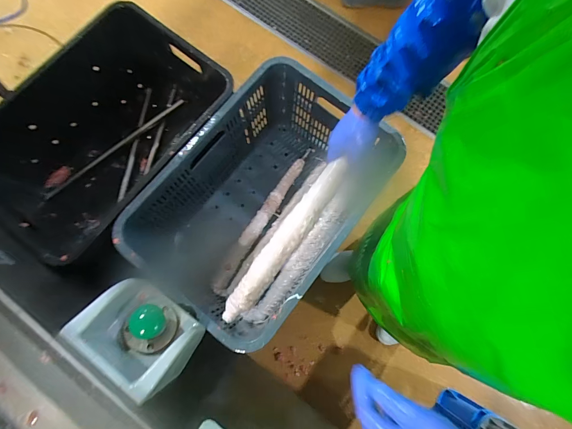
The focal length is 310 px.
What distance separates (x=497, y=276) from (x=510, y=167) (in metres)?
0.094

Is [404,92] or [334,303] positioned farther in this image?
[334,303]

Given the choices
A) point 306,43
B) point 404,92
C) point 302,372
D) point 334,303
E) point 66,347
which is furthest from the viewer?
point 334,303

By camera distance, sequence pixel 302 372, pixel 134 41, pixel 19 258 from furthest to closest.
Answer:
pixel 302 372, pixel 134 41, pixel 19 258

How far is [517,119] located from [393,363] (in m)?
1.243

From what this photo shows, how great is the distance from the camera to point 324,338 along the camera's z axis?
1.246m

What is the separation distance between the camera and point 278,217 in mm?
817

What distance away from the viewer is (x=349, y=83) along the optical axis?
4.938ft

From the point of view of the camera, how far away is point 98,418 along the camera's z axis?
0.387 meters

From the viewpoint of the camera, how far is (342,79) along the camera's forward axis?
1501 millimetres

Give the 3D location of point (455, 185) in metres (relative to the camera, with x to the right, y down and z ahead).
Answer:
(0.144, -0.025, 0.262)

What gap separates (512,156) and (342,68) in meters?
1.534

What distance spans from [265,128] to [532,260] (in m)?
0.752

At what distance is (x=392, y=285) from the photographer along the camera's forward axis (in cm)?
49.2

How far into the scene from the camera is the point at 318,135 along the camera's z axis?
828mm

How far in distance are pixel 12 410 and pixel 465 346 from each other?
0.536 meters

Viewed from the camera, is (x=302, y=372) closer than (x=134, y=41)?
No

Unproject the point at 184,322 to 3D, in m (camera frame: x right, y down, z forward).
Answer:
(-0.169, 0.180, 0.513)

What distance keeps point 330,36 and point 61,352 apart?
1.733 m

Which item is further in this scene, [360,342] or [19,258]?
[360,342]

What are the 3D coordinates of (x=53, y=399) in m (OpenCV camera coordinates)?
(-0.299, 0.237, 0.394)

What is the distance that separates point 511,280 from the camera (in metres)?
0.240

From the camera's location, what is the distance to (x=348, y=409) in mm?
1172
